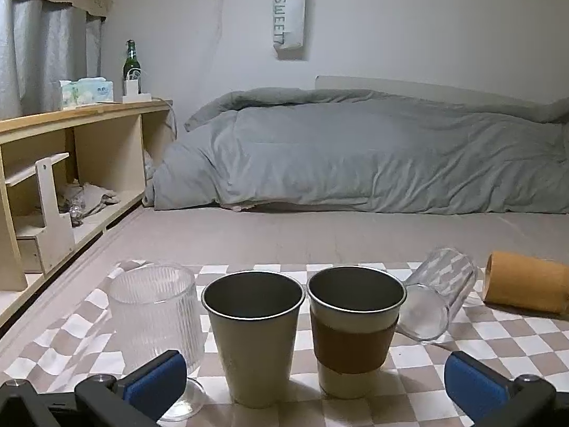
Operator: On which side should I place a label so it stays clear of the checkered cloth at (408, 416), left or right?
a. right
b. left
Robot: b
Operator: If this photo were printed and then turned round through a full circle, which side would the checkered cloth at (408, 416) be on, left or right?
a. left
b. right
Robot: b
